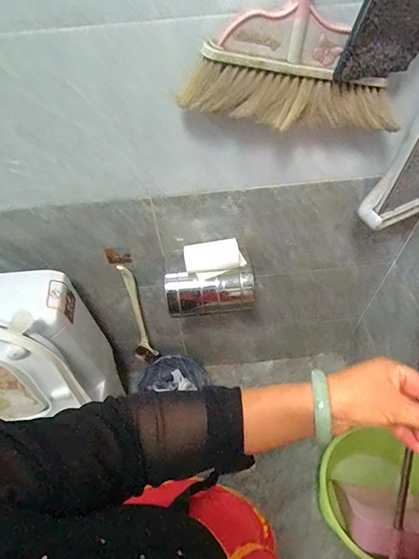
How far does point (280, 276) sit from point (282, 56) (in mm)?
567

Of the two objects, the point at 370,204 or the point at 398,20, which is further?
the point at 370,204

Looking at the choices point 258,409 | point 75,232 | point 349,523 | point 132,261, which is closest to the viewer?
point 258,409

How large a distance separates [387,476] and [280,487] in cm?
34.0

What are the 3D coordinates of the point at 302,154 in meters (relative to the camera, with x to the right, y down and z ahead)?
(0.172, -0.231, 0.684)

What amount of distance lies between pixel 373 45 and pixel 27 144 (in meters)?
0.580

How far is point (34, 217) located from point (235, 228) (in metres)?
0.410

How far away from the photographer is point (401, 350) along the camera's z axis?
1004mm

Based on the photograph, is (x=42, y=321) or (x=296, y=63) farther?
(x=42, y=321)

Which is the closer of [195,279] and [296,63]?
[296,63]

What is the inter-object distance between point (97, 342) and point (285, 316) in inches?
22.73

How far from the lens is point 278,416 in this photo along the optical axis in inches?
13.14

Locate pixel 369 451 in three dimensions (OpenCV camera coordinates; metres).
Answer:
(0.524, 0.561, 1.204)

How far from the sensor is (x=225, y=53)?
492 millimetres

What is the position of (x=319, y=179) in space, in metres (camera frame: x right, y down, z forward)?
(0.218, -0.197, 0.726)

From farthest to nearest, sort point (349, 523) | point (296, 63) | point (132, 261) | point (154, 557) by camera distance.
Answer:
point (349, 523)
point (132, 261)
point (296, 63)
point (154, 557)

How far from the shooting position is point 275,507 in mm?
1156

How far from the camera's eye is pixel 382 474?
1.176m

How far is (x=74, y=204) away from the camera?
0.727m

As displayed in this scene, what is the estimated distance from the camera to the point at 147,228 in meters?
0.797

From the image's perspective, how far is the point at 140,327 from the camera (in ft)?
3.567

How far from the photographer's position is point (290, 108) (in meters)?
0.558

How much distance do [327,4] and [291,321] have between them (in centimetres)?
88.9
